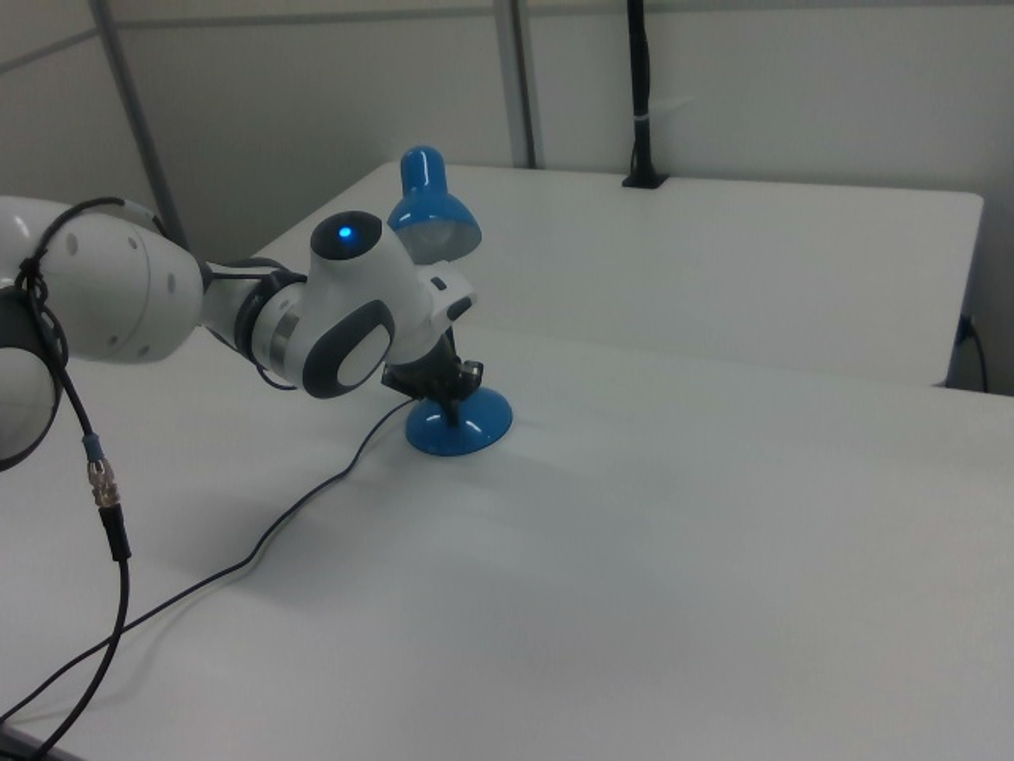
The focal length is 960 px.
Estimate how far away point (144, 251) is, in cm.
70.6
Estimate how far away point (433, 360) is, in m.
1.064
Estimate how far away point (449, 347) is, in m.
1.092
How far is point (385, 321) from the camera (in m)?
0.942
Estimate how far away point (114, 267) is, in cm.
67.6
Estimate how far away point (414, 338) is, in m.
1.009
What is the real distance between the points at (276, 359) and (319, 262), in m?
0.103
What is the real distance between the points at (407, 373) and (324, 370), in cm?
17.2
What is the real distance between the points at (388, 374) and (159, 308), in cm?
45.8
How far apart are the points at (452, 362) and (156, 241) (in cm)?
43.7
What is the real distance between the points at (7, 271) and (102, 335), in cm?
8.2
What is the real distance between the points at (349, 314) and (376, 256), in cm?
6.1
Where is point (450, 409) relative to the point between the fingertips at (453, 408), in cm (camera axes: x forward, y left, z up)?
-2.1, 0.3, -0.1
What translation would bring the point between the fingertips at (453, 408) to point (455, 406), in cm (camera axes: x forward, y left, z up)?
-2.1, -0.3, 0.3
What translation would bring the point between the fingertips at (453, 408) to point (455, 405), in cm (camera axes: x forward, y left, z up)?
-2.5, -0.3, 0.5
